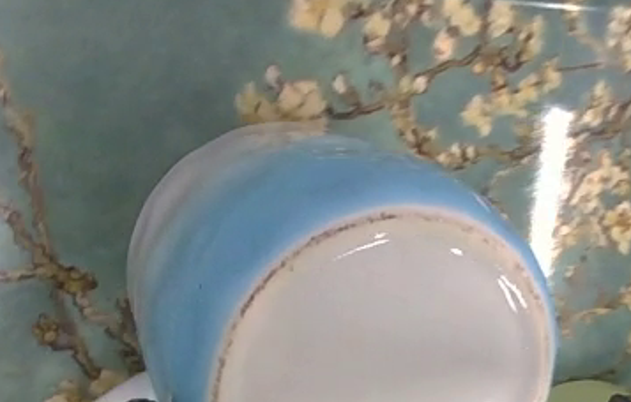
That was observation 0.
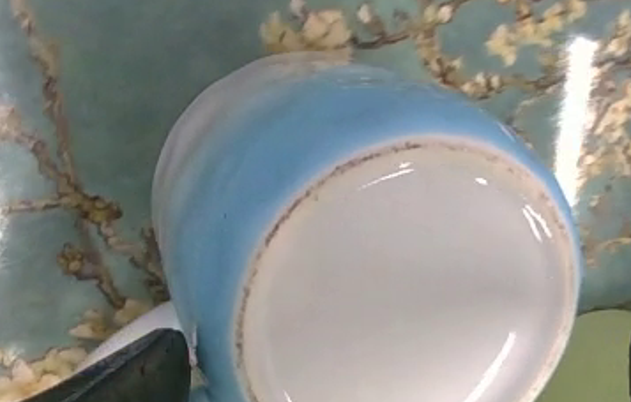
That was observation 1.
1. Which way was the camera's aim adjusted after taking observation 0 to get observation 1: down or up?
Down.
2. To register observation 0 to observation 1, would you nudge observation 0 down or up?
Up.
